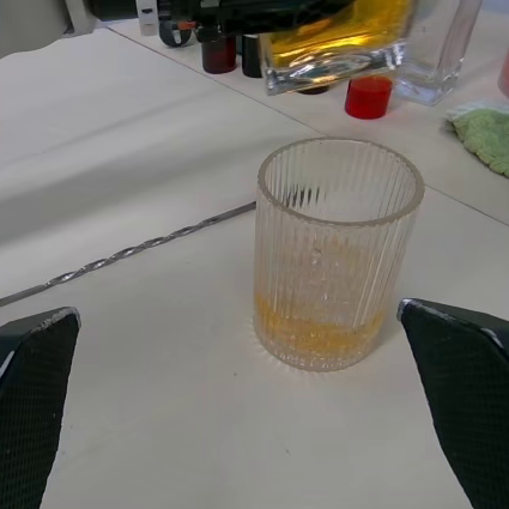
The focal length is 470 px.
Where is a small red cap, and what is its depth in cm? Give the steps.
Pixel: (368, 97)
Edge pixels: (346, 93), (390, 100)
Size in the image = √((390 − 346)² + (100 − 93)²) = 45 px
Physical size ≈ 3.9 cm
Distance from the camera = focal length × physical size ÷ size in the image = 470 × 3.9 ÷ 45 = 40.7 cm
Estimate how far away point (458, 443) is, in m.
0.08
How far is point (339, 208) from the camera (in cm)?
23.7
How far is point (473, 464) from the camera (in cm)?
7.8
